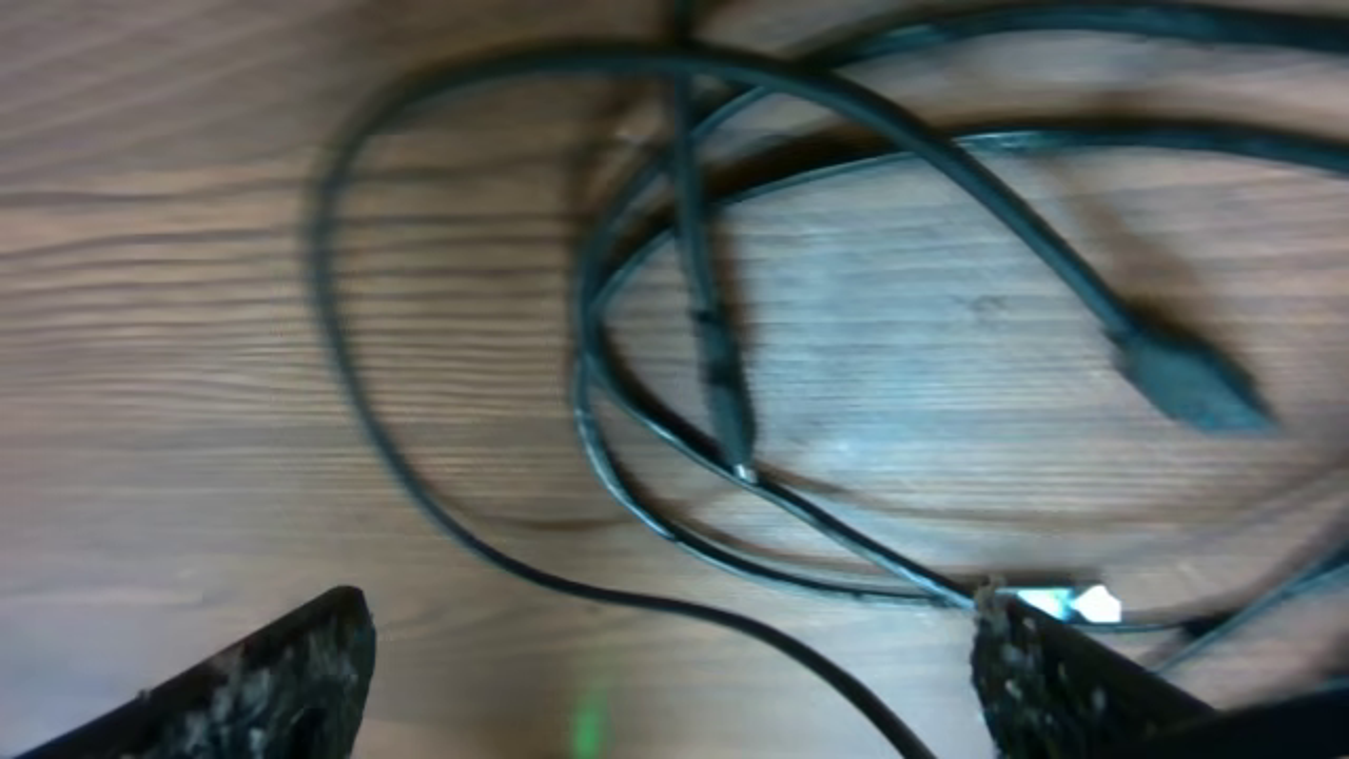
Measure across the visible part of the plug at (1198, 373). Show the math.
True size ≈ 1.6 cm
Opposite edges: (1168, 414), (1217, 348)
Apparent size = √((1217 - 1168)² + (414 - 348)²) = 82 px
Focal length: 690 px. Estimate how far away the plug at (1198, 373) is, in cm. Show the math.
Depth = focal length × true size / apparent size = 690 × 1.6 / 82 = 13.5 cm
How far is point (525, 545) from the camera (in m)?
0.21
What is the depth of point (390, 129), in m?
0.12
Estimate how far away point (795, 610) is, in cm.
21.3
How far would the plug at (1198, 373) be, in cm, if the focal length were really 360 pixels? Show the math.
Depth = focal length × true size / apparent size = 360 × 1.6 / 82 = 7.0 cm
